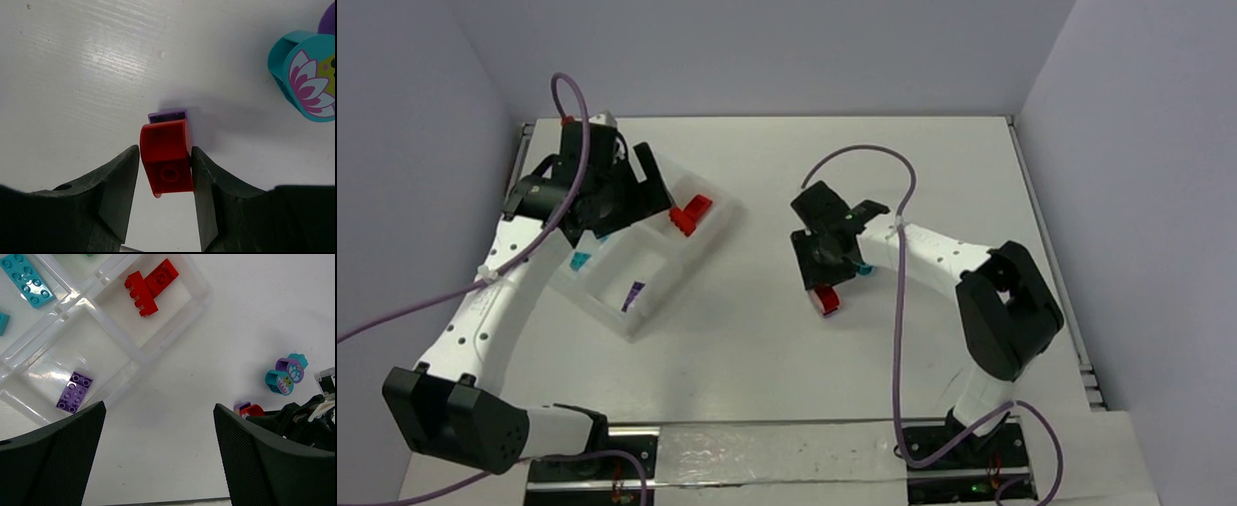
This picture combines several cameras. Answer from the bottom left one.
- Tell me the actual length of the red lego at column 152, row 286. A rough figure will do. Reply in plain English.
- That's around 6 centimeters.
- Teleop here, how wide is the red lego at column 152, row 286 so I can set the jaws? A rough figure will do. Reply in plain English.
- Best guess: 3 centimeters.
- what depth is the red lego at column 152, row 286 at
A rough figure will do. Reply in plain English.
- It's about 32 centimeters away.
